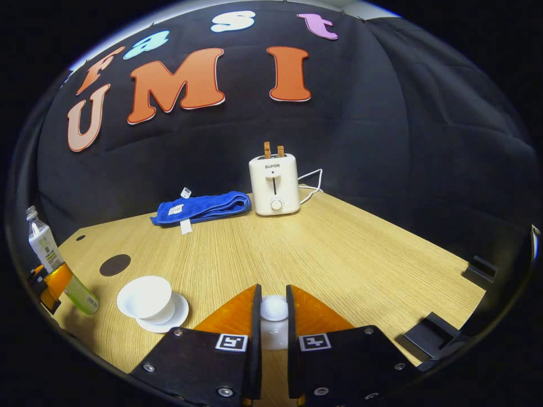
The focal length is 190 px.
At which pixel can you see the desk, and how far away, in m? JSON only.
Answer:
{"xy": [360, 255], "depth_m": 0.281}

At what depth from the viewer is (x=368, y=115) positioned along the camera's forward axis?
0.64 meters

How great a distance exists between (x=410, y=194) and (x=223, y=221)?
0.81 metres

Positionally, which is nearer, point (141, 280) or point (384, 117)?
point (141, 280)

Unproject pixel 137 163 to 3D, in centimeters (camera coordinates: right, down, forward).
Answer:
(-53.9, -19.1, 56.9)

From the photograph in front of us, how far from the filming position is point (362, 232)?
36.0cm

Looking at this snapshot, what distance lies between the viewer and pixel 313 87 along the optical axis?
618mm

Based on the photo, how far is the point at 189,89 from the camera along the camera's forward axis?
0.51 metres

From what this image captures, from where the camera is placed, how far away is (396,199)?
70.1 centimetres

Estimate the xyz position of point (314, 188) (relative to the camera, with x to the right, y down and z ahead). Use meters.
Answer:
(0.186, -0.074, 0.762)

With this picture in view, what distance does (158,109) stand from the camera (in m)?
0.50

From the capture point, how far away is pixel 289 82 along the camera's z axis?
0.59 meters

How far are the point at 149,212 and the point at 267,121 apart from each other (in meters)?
0.68

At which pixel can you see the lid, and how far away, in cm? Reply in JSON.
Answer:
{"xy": [273, 308], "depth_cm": 10.9}

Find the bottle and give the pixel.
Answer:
(51, 260)

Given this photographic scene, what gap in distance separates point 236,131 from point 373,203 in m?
0.71

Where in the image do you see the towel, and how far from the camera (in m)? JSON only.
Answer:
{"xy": [202, 208], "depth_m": 0.558}

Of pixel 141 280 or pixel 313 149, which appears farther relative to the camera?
pixel 313 149

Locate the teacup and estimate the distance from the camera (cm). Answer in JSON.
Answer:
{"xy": [146, 297], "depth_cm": 15.3}

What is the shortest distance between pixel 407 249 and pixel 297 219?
0.29 m

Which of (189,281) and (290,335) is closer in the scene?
(290,335)

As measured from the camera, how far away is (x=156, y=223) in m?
0.52

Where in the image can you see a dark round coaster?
(114, 264)
